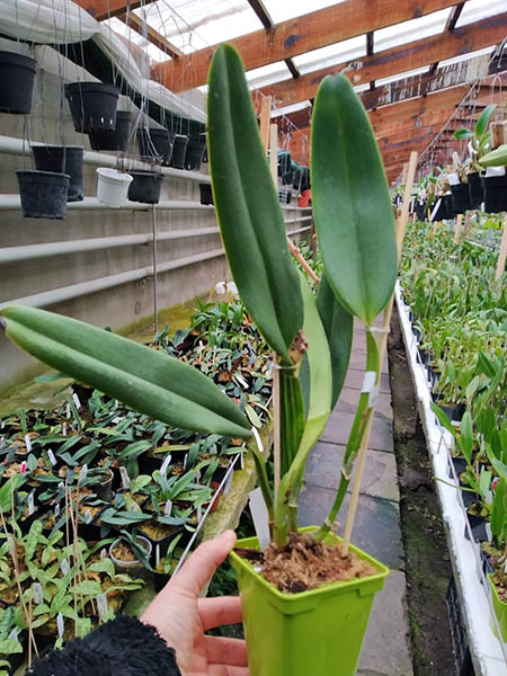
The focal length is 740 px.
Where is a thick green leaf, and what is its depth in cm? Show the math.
Position in the image: (250, 205)
Edges: (216, 50), (284, 358)
Size in pixels = sqrt((284 - 216)^2 + (358 - 50)^2) = 315 px
Physical size: about 25.1 cm
Depth = focal length * physical size / size in pixels = 740 * 25.1 / 315 = 59.0 cm
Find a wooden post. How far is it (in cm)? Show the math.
Position in the image: (381, 352)
Edges: (347, 551), (415, 152)
Size in pixels = sqrt((415 - 347)^2 + (551 - 152)^2) = 405 px
Physical size: about 33.6 cm
Depth = focal length * physical size / size in pixels = 740 * 33.6 / 405 = 61.4 cm
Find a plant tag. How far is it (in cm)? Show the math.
Position in the image: (259, 517)
Edges: (255, 489), (264, 549)
Size in pixels = sqrt((264 - 255)^2 + (549 - 489)^2) = 61 px
Physical size: about 5.4 cm
Depth = focal length * physical size / size in pixels = 740 * 5.4 / 61 = 65.5 cm
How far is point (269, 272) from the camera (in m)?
0.62
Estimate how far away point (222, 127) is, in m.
0.56
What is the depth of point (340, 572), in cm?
62.4
